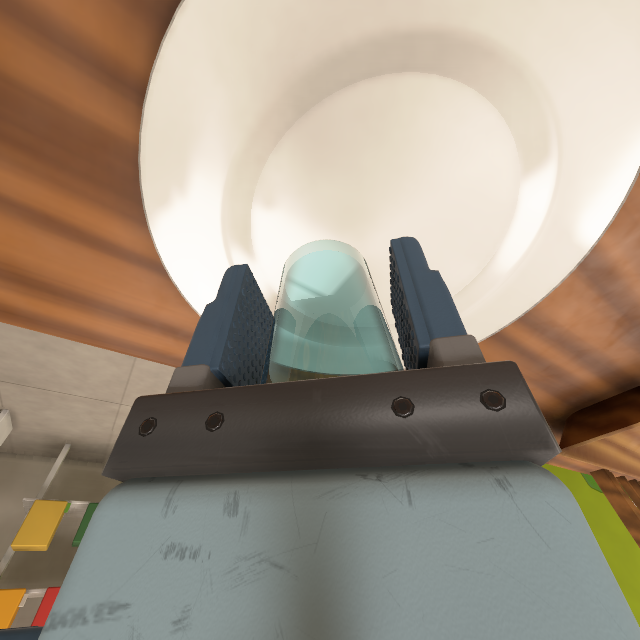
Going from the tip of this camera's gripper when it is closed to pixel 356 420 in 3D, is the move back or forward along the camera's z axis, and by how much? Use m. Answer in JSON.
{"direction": "back", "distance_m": 0.069}

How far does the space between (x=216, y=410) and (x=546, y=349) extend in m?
0.35

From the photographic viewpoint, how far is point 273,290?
0.21m

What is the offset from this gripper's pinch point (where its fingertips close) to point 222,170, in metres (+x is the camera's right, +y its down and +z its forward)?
(-0.052, -0.060, 0.015)

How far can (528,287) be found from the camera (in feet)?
0.70

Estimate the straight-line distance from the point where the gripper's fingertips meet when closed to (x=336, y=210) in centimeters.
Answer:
6.8

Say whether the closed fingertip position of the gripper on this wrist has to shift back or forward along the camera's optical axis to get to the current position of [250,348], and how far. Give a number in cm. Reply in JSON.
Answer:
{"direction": "back", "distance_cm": 1.8}

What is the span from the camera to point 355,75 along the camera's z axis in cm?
12.8

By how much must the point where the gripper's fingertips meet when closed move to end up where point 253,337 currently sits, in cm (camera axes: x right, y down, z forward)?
(-2.9, 2.3, -1.5)

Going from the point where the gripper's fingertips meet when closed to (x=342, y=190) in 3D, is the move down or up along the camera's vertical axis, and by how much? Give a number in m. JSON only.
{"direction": "up", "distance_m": 0.059}

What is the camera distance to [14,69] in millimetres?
126

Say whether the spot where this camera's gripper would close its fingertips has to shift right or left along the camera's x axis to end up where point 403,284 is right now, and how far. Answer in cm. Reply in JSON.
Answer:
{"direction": "right", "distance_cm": 2.5}

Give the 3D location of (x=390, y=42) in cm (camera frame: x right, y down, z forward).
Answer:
(2.9, -11.4, 11.8)

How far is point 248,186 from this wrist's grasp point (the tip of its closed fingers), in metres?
0.08

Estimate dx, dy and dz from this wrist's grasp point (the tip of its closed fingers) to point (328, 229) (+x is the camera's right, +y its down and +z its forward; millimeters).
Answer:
(3, -42, 53)

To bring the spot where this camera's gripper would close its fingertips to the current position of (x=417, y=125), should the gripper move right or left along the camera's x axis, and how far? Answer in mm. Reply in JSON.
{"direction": "right", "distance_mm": 47}

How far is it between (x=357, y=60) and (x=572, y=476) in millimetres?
4196

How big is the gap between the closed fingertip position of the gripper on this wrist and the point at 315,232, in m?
0.07

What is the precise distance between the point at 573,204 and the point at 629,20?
0.264ft

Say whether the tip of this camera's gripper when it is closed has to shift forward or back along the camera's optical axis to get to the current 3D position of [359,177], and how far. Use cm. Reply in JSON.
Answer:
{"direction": "forward", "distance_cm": 3.2}
